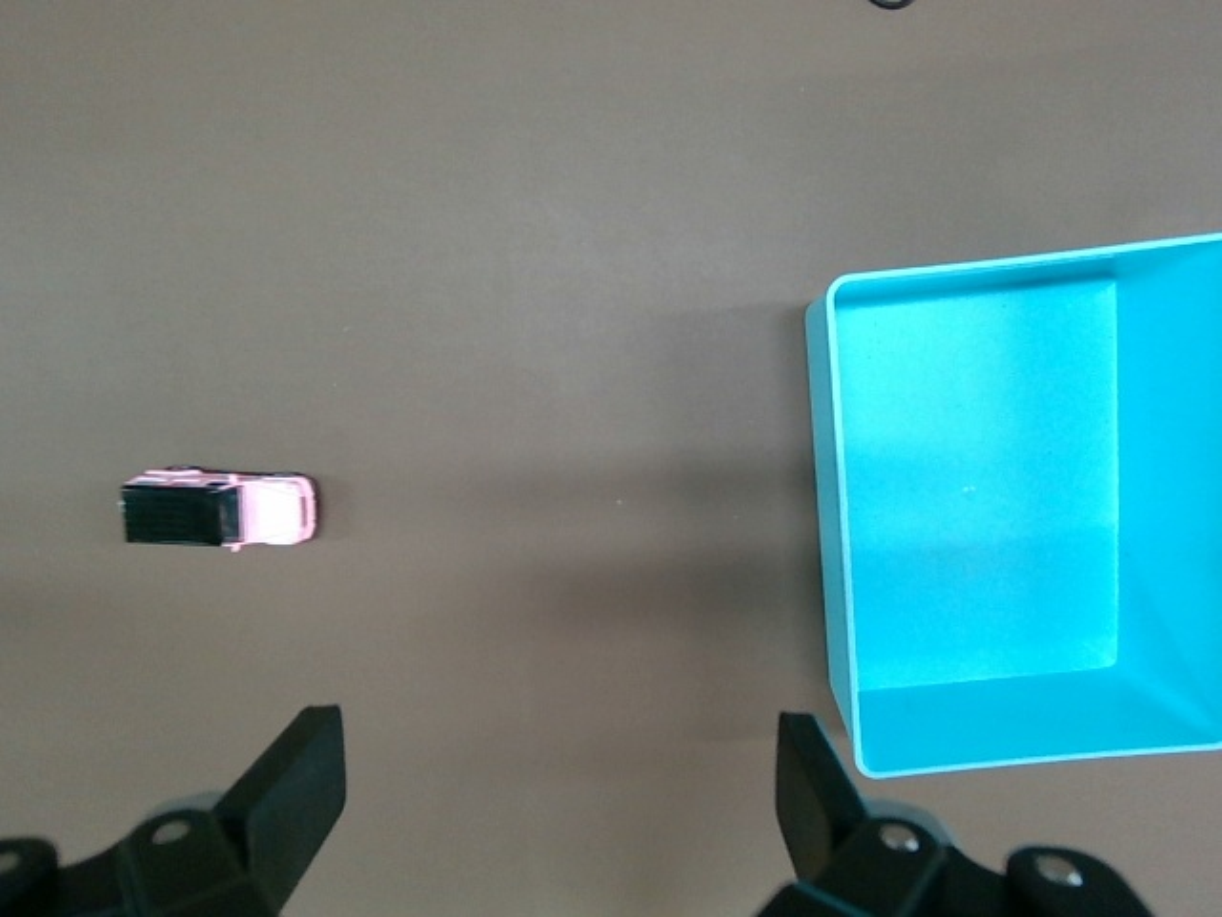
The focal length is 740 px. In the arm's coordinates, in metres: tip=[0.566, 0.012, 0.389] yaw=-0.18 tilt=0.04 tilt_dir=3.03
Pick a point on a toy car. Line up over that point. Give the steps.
Toy car: pixel (180, 505)
Where the gripper would land: (617, 479)
Gap right in the image ≈ -0.276 m
Gap up in the image ≈ -0.002 m
Image right, in the arm's axes = (cos(yaw), sin(yaw)) = (cos(-0.18), sin(-0.18)) = (0.984, -0.179)
Image up, in the arm's axes = (-sin(yaw), cos(yaw)) = (0.179, 0.984)
Move = gap right × image right + gap up × image up = -0.276 × (0.984, -0.179) + (-0.002) × (0.179, 0.984) = (-0.272, 0.047) m
New position = tip + move = (0.566, 0.012) + (-0.272, 0.047) = (0.294, 0.059) m
Distance to move = √((-0.272)² + 0.047²) = 0.276 m
Lined up before the move (within 0.02 m)? 0.276 ≥ 0.02, so no
